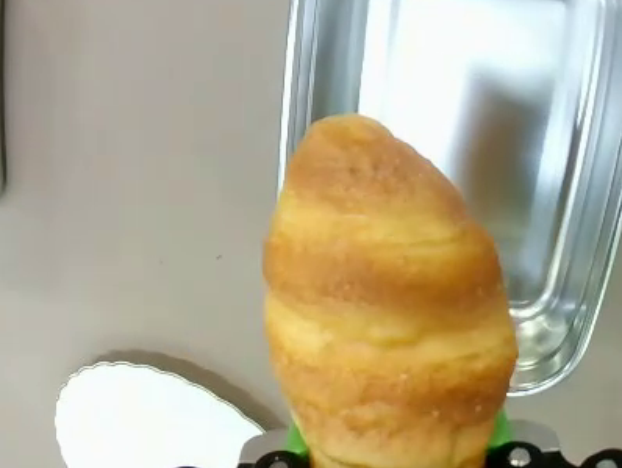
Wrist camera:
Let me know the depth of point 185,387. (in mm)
324 mm
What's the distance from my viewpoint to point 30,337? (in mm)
386 mm
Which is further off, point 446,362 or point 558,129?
point 558,129
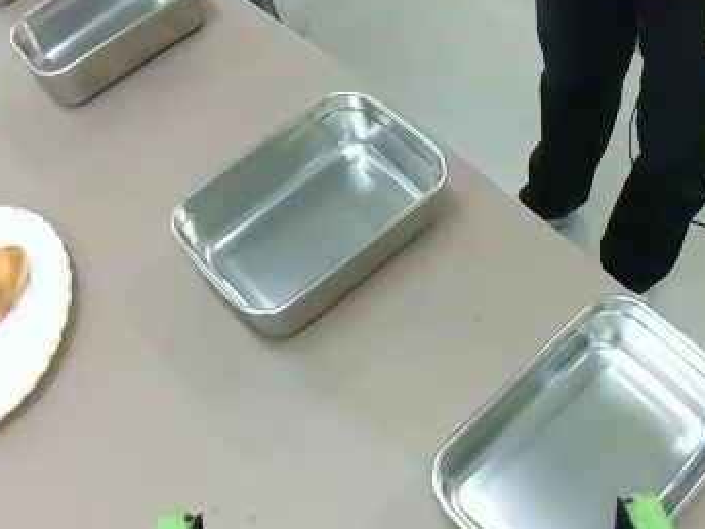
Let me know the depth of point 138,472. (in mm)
485 mm
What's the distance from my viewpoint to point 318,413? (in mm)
495 mm
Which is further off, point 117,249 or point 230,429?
point 117,249
